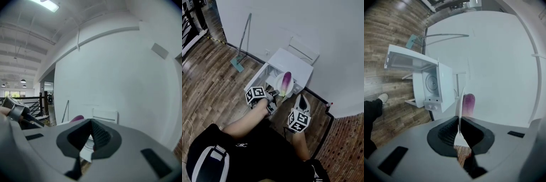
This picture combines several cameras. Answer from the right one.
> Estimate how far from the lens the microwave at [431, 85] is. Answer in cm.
59.8cm
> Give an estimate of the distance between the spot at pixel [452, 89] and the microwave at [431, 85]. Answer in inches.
10.4in
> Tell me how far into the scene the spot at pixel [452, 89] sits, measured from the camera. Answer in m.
0.669m
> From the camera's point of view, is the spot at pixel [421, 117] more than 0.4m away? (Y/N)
Y
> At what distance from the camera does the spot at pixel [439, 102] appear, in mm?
461mm
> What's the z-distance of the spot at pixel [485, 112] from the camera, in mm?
672mm
